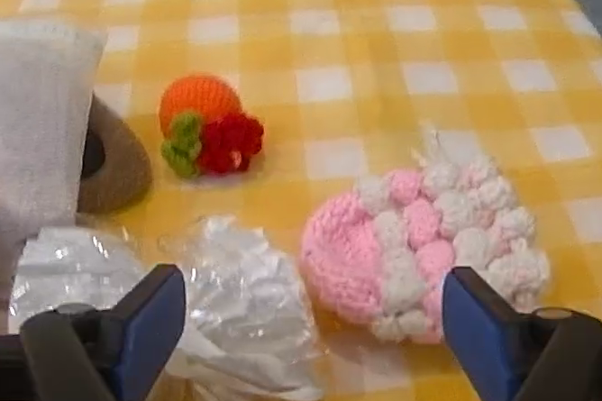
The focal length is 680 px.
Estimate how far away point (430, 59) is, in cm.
39.6
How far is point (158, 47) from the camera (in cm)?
40.1
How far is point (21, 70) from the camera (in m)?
0.30
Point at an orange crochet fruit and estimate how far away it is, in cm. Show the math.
Position in the image: (208, 95)
Opposite edges: (159, 110), (232, 88)
Size in pixels = √((232 - 159)² + (110 - 88)²) = 76 px
Actual size ≈ 3.8 cm
Depth = focal length · actual size / size in pixels = 680 · 3.8 / 76 = 34.0 cm
